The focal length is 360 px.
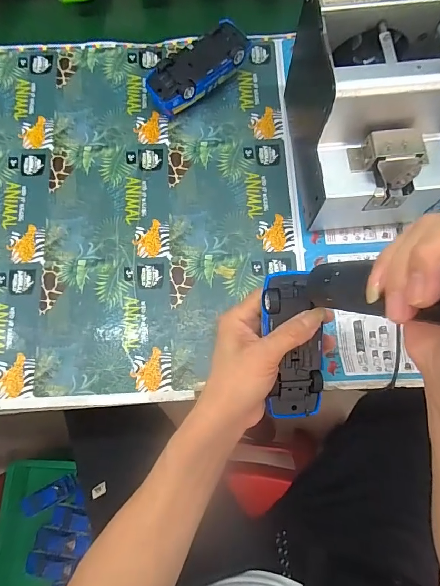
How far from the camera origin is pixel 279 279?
308mm

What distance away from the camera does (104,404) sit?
1.214ft

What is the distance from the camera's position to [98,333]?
0.39 meters

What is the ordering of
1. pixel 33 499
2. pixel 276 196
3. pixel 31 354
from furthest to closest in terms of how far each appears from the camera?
1. pixel 33 499
2. pixel 276 196
3. pixel 31 354

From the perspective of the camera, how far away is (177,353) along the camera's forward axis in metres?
0.38

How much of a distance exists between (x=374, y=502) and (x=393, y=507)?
28 mm

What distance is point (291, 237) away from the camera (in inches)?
16.22

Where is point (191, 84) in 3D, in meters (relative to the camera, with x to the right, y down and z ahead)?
(-0.032, -0.239, 0.417)

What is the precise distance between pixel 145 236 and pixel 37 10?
42.2cm

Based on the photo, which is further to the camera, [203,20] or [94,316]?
[203,20]

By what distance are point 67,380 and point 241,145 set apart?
33.2cm

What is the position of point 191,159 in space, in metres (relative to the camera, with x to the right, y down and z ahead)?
(-0.034, -0.161, 0.437)

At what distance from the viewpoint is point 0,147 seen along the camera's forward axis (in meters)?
0.44

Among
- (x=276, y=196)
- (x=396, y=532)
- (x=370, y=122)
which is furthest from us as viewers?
(x=396, y=532)

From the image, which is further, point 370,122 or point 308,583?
point 308,583

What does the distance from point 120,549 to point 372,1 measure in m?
0.51

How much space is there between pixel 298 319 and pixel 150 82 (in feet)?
1.06

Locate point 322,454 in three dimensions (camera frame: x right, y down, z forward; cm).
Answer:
(16.1, 25.3, 56.8)

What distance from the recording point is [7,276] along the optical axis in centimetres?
40.2

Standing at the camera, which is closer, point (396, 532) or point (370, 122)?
point (370, 122)

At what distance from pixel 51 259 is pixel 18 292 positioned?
0.05m

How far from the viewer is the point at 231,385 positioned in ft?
0.96

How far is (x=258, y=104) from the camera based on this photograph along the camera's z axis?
0.46 m
